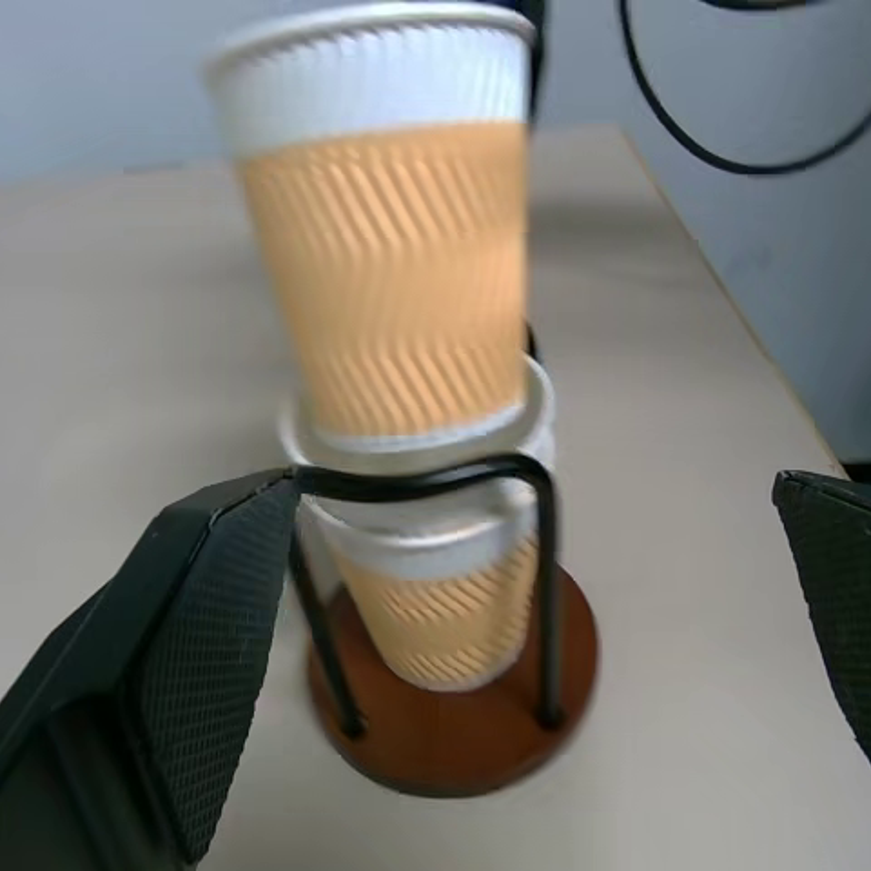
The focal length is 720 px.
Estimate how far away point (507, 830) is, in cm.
21.5
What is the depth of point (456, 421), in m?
0.165
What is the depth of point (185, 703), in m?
0.067
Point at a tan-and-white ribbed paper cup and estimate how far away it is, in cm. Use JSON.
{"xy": [374, 118], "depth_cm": 13.0}
